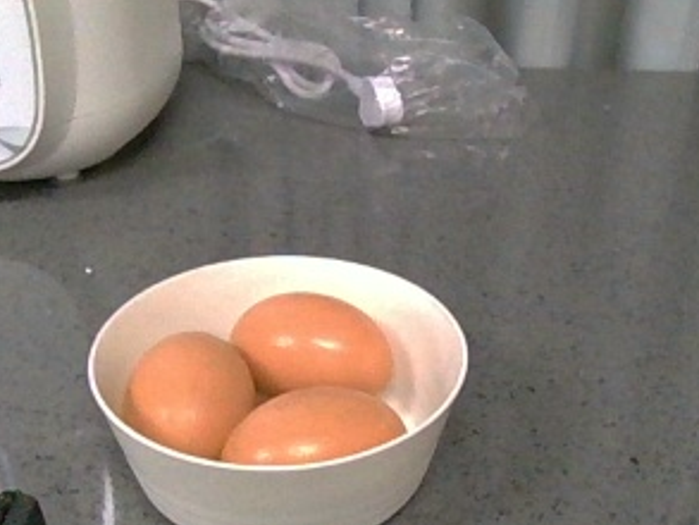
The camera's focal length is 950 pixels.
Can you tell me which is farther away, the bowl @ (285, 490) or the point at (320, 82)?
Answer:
the point at (320, 82)
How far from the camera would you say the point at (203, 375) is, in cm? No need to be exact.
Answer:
30 cm
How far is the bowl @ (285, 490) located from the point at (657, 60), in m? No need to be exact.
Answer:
0.57 m
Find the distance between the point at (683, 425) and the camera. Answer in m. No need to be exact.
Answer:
0.34 m
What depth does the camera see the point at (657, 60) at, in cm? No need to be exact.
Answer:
73 cm
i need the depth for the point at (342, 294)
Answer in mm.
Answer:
344 mm
